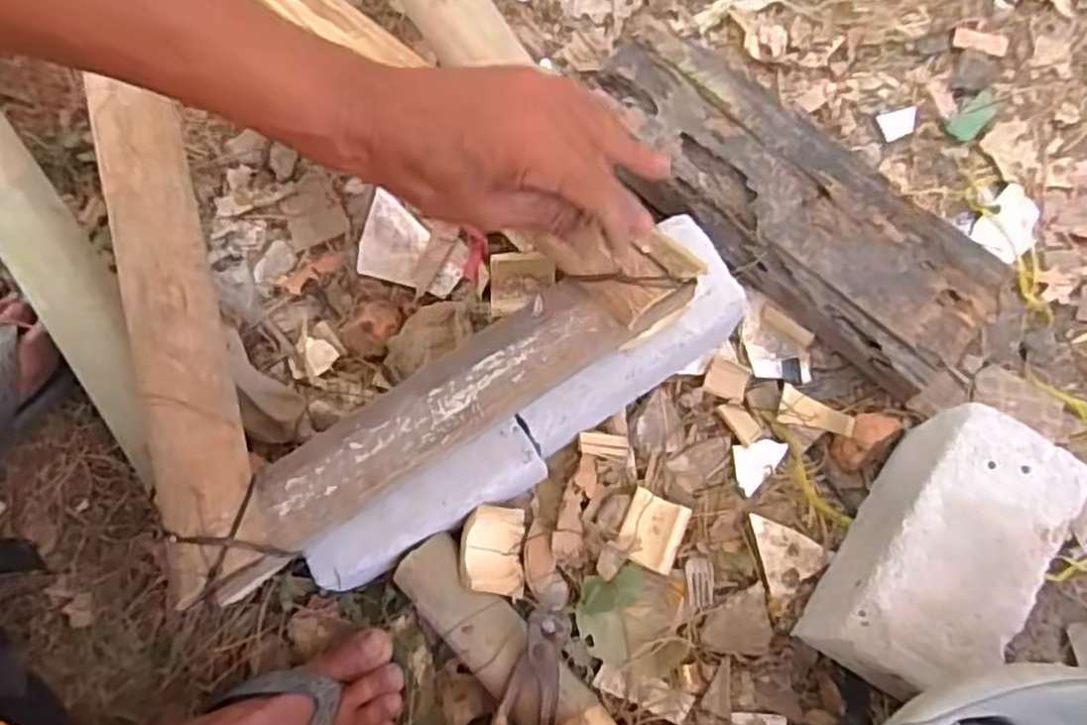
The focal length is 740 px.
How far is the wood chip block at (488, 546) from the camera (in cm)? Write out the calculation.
Edge pixels: (492, 505), (492, 594)
Real size: about 6.8 cm
Size in the image = 594 - 505 = 89 px
Distance = focal length * real size / size in the image = 740 * 6.8 / 89 = 56.5 cm
